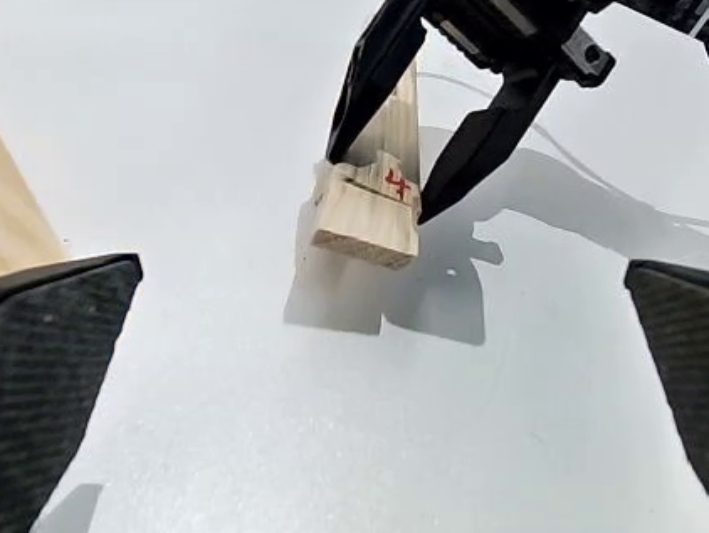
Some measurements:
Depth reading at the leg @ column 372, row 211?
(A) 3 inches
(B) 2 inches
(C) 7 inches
(C)

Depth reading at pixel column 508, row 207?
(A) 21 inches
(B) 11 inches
(B)

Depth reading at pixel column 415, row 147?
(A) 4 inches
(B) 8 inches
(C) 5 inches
(B)

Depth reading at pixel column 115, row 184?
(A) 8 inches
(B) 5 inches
(A)

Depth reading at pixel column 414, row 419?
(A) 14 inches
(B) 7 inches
(B)

